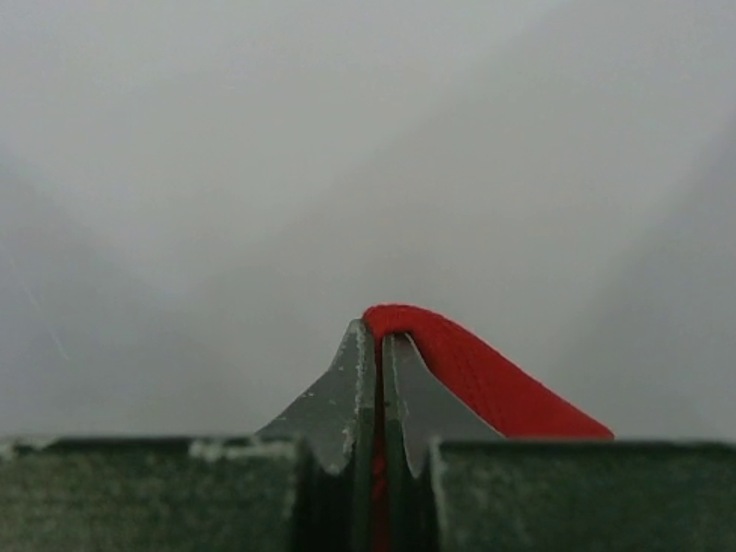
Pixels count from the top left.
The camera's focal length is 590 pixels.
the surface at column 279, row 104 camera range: 23.2 inches
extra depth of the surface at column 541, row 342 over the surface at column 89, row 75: 5.1 inches
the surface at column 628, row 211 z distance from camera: 24.3 inches
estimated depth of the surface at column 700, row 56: 21.0 inches
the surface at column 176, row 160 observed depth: 24.8 inches
